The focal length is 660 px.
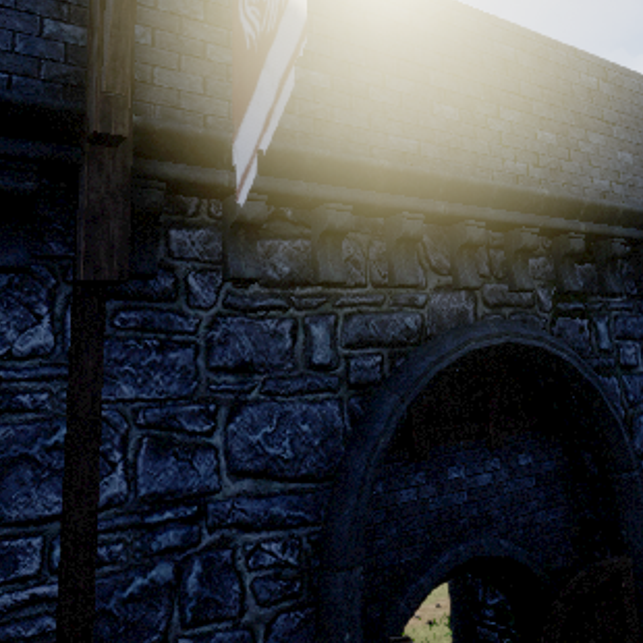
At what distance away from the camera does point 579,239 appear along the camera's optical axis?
9.13m

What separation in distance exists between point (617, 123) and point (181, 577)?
859cm

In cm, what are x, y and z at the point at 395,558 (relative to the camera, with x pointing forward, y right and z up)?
(863, 98, -287)

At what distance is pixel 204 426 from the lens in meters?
6.60

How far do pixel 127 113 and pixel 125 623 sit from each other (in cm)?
416

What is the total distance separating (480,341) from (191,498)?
3.71m

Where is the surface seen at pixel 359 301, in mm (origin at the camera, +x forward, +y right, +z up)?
(7567, 472, 255)

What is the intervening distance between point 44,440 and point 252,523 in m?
2.00

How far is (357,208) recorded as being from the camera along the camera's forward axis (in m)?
7.32

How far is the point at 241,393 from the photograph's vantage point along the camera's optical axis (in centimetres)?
680

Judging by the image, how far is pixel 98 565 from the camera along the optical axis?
6.09 meters

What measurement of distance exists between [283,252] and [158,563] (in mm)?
3045

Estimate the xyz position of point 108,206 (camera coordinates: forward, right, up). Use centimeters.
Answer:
(562, -167, 97)

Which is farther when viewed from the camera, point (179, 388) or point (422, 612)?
point (422, 612)

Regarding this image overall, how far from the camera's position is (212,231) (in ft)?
22.3

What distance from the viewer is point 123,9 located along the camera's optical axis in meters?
5.24

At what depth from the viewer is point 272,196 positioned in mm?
6745

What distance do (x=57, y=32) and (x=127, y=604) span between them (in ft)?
15.7

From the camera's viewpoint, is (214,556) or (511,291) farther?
(511,291)

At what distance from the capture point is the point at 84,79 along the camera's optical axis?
5.77m

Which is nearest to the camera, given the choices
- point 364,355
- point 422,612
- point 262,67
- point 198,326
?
point 262,67

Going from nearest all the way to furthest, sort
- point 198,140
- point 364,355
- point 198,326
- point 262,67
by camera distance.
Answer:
point 262,67
point 198,140
point 198,326
point 364,355

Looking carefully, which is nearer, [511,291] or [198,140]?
[198,140]
